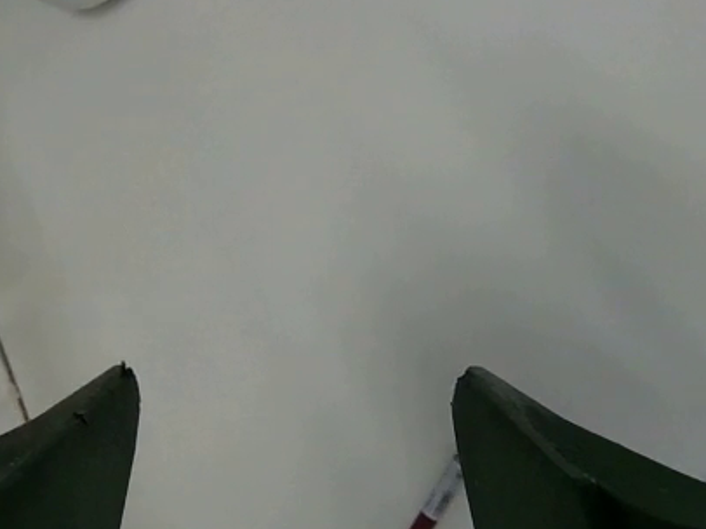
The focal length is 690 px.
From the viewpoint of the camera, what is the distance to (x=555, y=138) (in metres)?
0.33

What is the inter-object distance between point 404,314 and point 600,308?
9.4 cm

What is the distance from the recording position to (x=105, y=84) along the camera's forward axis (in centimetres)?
49.8

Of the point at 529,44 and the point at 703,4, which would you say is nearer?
the point at 703,4

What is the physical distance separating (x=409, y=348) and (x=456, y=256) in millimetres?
52

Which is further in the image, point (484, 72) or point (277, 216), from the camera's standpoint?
point (277, 216)

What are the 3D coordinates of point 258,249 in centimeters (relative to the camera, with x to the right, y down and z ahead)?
(-5.6, -0.9, 40.4)

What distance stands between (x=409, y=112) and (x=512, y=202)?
7.7 cm

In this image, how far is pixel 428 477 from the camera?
33.1 cm

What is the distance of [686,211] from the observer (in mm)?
295

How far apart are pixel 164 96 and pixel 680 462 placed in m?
0.37

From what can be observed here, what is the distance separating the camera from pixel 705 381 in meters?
0.28

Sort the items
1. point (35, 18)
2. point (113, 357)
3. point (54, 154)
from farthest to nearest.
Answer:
point (35, 18) → point (54, 154) → point (113, 357)

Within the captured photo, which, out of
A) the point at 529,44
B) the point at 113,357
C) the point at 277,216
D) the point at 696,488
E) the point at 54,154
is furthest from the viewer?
the point at 54,154

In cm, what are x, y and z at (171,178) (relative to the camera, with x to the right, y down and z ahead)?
(-12.1, -5.7, 44.8)

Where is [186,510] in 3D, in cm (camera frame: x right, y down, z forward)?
(-10.0, 14.8, 40.1)

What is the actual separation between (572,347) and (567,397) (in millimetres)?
22

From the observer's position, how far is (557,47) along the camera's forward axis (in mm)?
334

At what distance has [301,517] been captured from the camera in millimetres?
362

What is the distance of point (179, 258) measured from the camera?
434 mm

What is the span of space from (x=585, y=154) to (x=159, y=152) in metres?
0.28

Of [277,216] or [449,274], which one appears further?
[277,216]

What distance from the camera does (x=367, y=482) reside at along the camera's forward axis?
34.7cm
